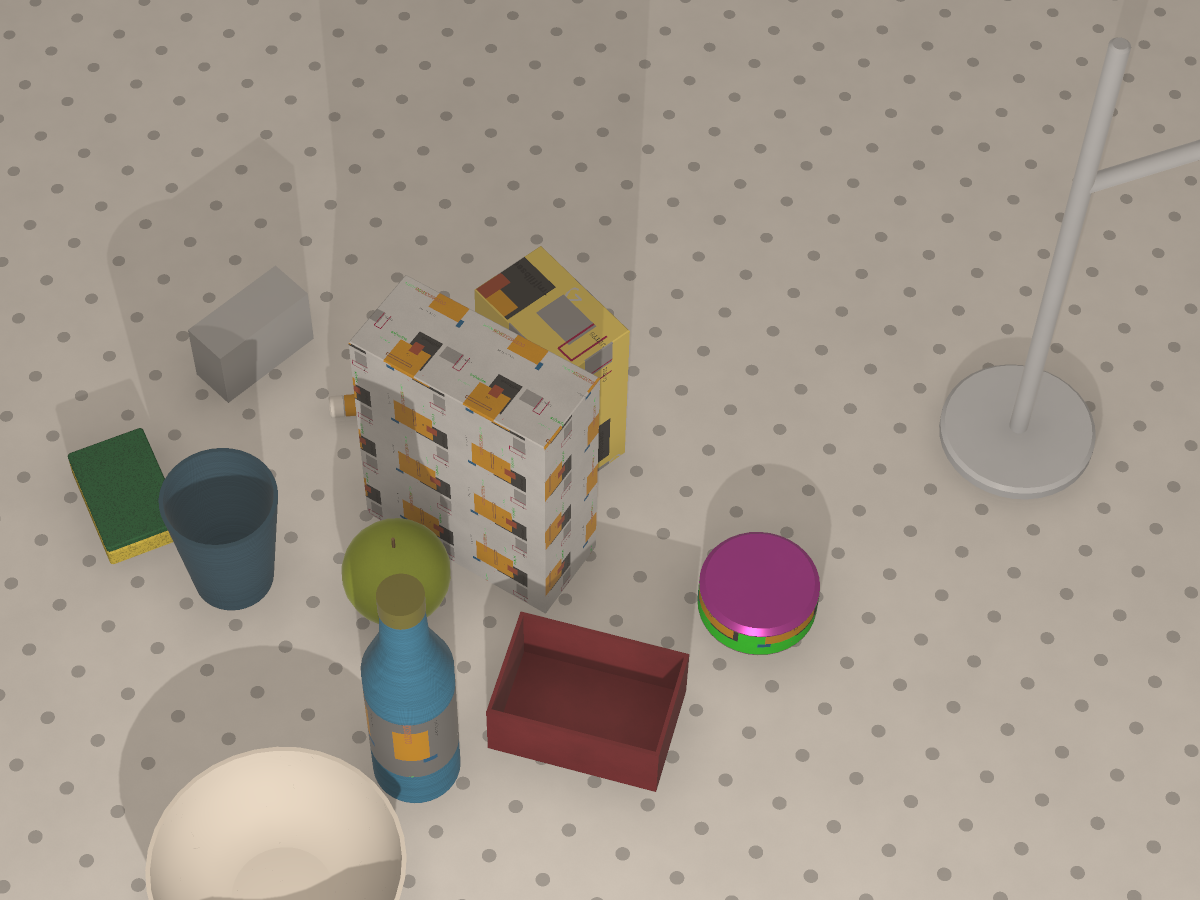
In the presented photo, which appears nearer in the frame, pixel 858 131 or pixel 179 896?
pixel 179 896

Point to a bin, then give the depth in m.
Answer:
(587, 701), 1.831 m

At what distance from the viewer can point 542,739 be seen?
1.779 metres

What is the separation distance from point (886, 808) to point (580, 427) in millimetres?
336

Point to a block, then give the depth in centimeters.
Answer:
(251,333), 193.1 centimeters

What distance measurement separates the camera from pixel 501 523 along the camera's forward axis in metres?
1.805

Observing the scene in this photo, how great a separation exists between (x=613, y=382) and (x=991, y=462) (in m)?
0.293

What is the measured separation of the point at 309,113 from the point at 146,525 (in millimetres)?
414

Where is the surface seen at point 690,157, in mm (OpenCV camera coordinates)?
(72, -233, 2101)

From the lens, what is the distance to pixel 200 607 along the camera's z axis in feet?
6.137

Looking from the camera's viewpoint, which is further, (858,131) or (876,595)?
(858,131)

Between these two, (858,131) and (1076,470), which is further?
(858,131)

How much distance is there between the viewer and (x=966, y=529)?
191.5 centimetres

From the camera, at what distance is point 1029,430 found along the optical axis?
194.7 cm

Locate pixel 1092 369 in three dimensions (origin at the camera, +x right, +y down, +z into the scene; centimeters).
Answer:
(37.2, -6.1, 199.4)

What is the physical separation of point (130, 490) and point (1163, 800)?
757 millimetres

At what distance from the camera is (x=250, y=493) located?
1.846 meters

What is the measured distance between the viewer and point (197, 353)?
1949 mm

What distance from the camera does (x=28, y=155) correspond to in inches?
82.38
